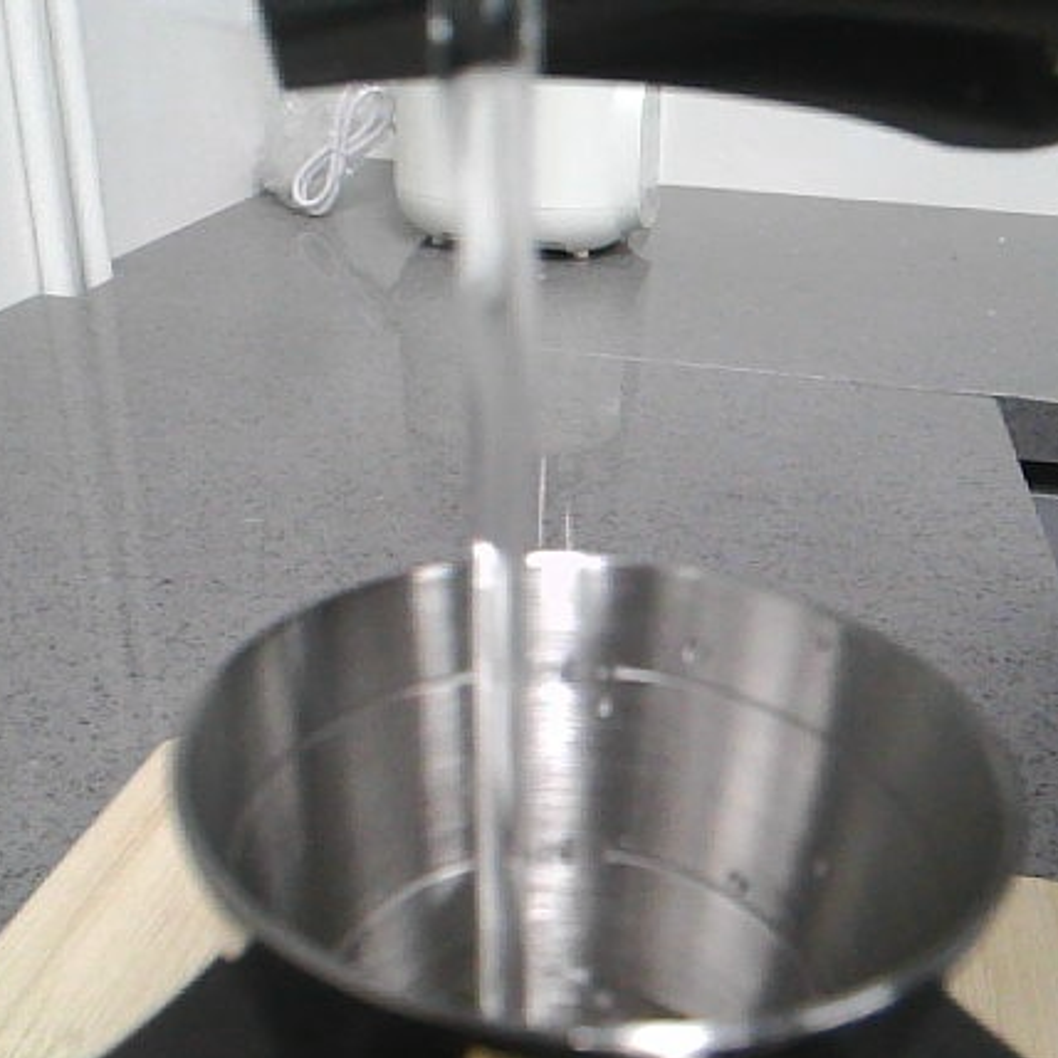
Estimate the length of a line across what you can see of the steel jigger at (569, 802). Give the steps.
Actual span ≈ 6.6 cm
Endpoints: (178, 744), (1014, 870)
Span in the image = √((1014 − 178)² + (870 − 744)²) = 845 px
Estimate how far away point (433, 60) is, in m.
0.076
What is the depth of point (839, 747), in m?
0.126
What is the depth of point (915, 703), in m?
0.114
